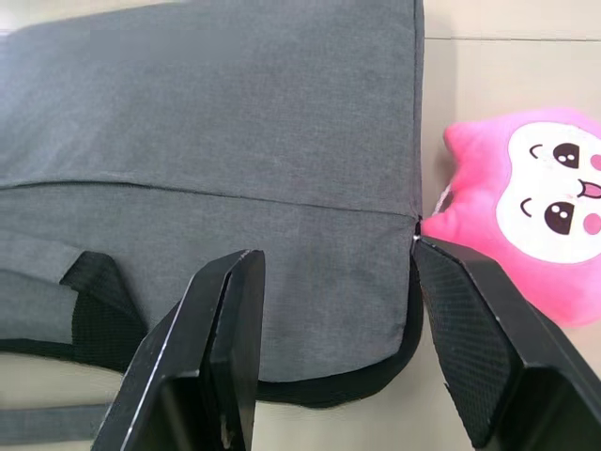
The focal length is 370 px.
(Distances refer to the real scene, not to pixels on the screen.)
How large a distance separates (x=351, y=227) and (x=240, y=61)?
0.467 feet

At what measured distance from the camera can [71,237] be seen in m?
0.199

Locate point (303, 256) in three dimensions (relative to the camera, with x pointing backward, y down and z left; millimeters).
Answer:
(-168, 15, -1)

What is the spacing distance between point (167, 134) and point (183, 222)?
63 mm

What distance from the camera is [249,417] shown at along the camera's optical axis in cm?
7.0

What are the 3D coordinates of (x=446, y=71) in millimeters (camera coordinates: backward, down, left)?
(-271, -113, -108)

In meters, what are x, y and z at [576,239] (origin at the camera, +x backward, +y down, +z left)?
(-0.145, 0.006, -0.110)

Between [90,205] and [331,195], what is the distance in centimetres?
13.7

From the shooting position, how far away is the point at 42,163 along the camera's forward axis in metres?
0.230

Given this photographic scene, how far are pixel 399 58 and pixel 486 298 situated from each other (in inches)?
7.76

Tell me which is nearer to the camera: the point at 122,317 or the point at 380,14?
the point at 122,317

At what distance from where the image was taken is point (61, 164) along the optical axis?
0.736 ft

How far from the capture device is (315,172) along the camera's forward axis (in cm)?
18.8

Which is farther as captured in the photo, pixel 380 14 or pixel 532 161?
pixel 380 14

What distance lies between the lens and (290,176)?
0.190 m

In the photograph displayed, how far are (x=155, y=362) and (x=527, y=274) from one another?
0.476 feet

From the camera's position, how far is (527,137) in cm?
17.0

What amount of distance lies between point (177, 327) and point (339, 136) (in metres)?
0.156

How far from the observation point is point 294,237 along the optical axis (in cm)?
17.2

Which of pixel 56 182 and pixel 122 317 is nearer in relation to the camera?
pixel 122 317

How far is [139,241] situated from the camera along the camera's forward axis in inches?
7.37
